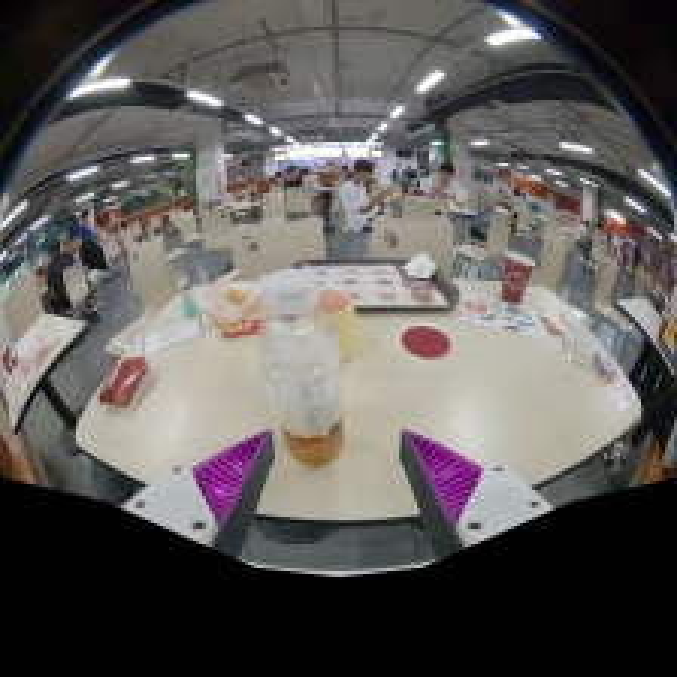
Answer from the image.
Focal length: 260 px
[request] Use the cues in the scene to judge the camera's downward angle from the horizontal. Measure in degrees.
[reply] 36°
